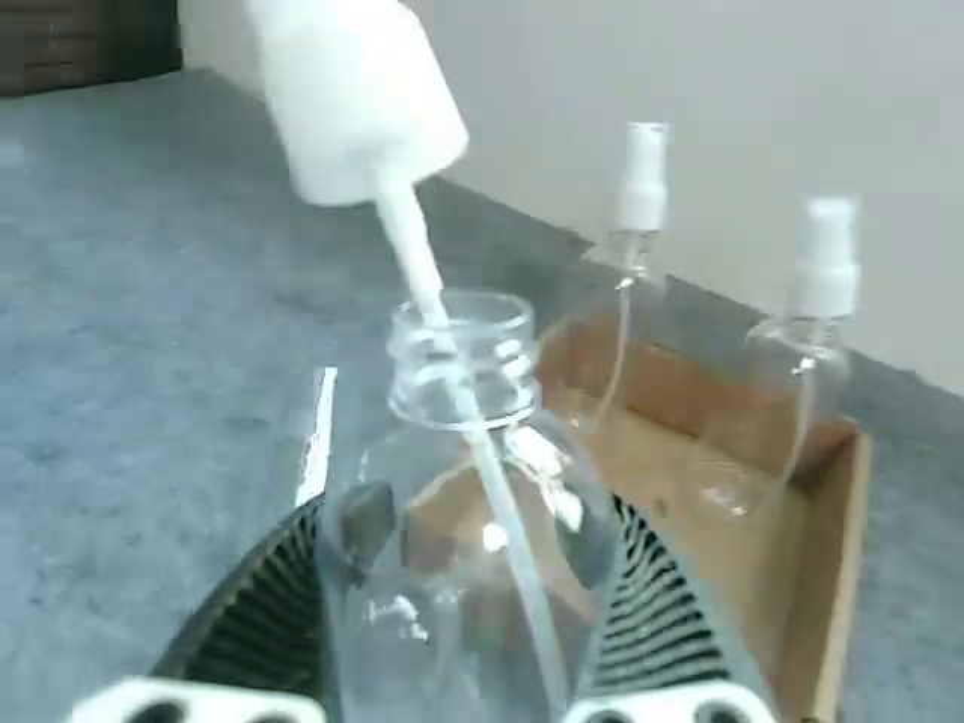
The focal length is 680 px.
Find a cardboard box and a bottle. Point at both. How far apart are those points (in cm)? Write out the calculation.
Cardboard box: pixel (780, 571), depth ≈ 28.9 cm
Bottle: pixel (440, 640), depth ≈ 9.1 cm
Difference in the image plane ≈ 13.7 cm
Depth difference = 28.9 - 9.1 = 19.8 cm
Distance = √(difference in the image plane² + depth difference²) = √(13.7² + 19.8²) = 24.1 cm
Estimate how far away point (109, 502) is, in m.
0.273
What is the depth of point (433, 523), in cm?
9.2
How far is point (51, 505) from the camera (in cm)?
26.8
